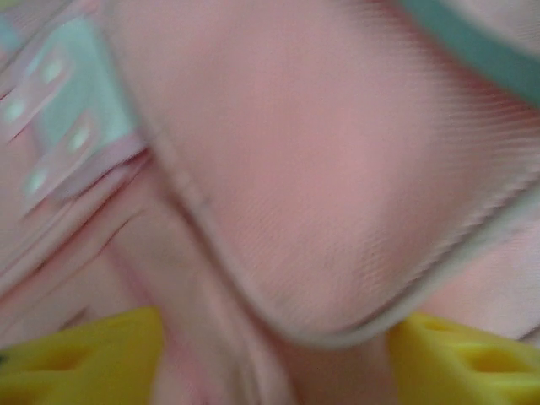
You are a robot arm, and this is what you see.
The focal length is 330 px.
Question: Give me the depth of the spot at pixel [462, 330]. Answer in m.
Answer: The depth is 0.077 m.

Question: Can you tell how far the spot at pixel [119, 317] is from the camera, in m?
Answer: It's roughly 0.084 m from the lens.

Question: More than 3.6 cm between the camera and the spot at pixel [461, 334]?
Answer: Yes.

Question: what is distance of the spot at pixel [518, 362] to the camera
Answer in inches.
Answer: Close to 2.6 in.

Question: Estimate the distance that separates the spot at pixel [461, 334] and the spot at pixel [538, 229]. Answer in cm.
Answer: The distance is about 5.0 cm.

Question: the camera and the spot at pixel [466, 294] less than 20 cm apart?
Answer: Yes.

